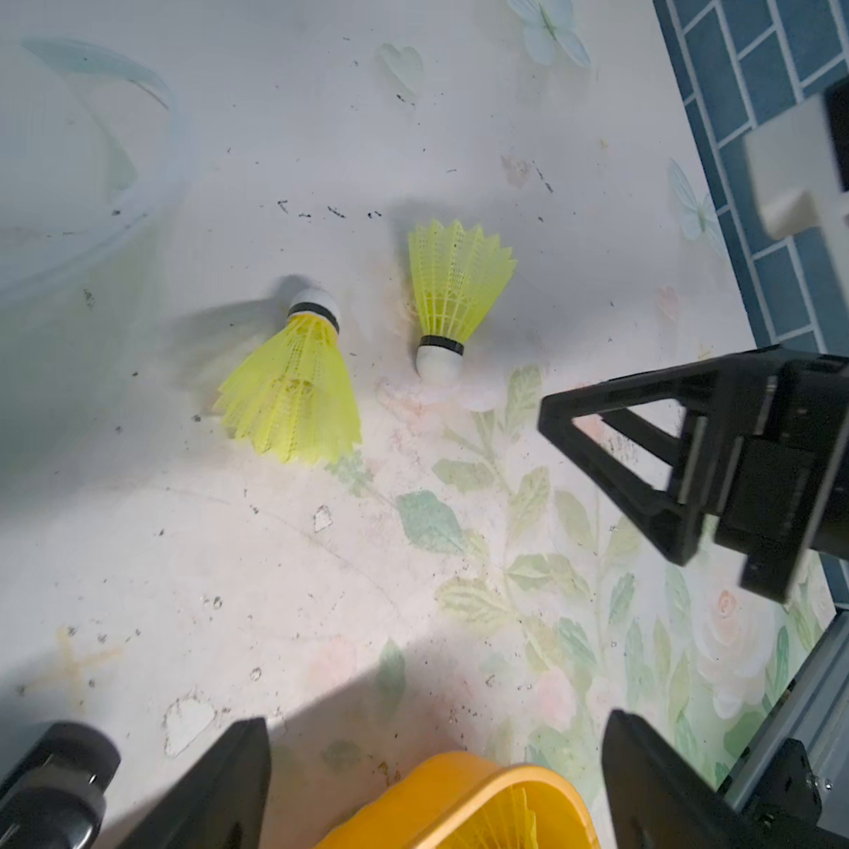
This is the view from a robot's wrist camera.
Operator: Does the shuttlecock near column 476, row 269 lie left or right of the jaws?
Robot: Right
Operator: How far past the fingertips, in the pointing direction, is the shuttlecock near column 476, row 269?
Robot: Around 0.230 m
